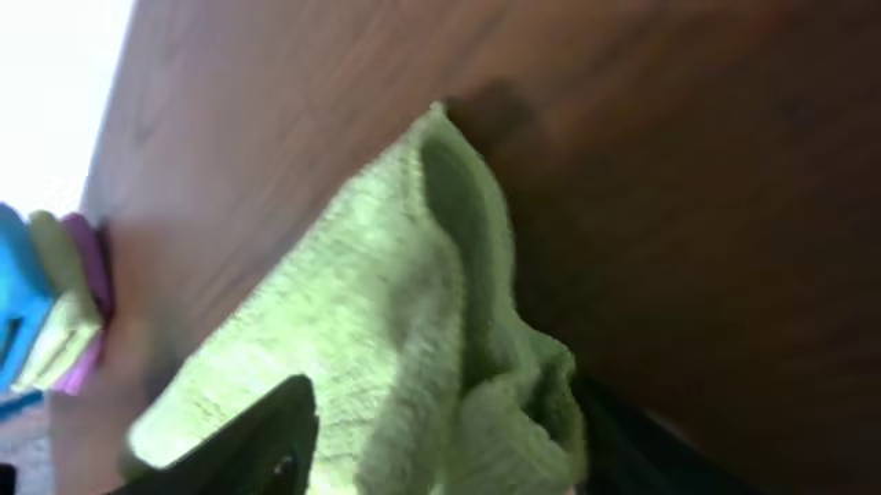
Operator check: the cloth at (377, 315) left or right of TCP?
left
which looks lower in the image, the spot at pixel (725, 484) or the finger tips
the spot at pixel (725, 484)
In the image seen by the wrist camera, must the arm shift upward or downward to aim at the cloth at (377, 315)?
up
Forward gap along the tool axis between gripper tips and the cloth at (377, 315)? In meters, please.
0.020
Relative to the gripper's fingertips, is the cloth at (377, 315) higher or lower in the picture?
higher
